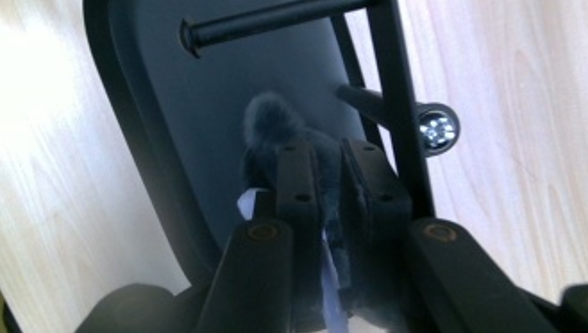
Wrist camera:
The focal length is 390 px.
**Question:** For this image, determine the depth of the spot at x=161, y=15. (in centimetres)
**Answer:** 25.2 centimetres or so.

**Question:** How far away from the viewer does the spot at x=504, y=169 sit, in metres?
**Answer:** Close to 0.276 metres.

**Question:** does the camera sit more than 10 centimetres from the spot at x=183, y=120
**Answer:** yep

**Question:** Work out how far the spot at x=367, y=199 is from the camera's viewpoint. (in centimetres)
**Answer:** The camera is 7.8 centimetres from the spot at x=367, y=199.

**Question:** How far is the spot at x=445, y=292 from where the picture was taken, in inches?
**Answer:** Depth: 2.2 inches.

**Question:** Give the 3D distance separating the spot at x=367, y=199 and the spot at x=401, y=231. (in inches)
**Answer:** Somewhere around 0.3 inches.

